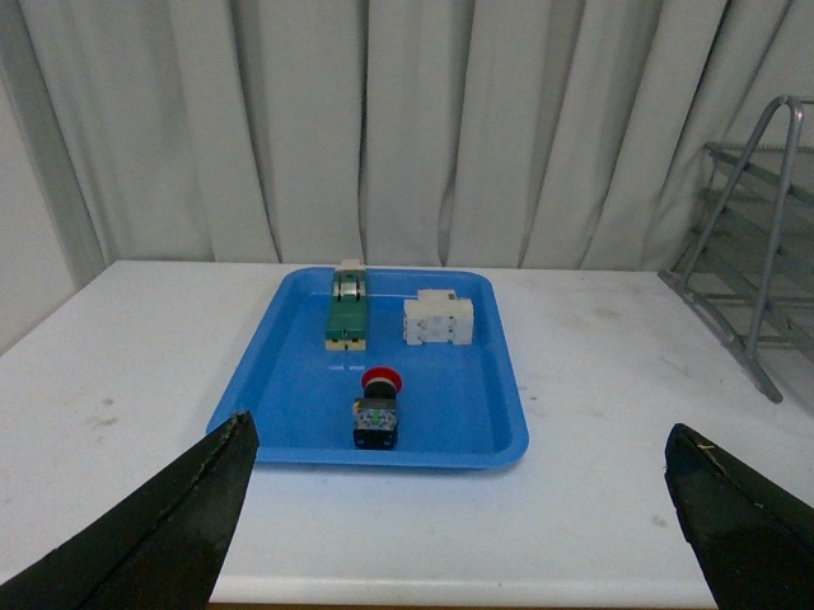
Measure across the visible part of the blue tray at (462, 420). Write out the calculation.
Real span ≈ 26.1 cm
Opposite edges: (240, 363), (512, 371)
Apparent span = √((512 - 240)² + (371 - 363)²) = 272 px
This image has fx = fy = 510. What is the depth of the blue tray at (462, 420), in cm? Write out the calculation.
Depth = focal length × real span / apparent span = 510 × 26.1 / 272 = 48.9 cm
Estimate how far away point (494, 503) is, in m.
0.39
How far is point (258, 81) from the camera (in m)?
0.59
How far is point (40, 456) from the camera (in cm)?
42.9
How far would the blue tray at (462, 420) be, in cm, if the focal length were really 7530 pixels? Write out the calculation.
Depth = focal length × real span / apparent span = 7530 × 26.1 / 272 = 722.5 cm
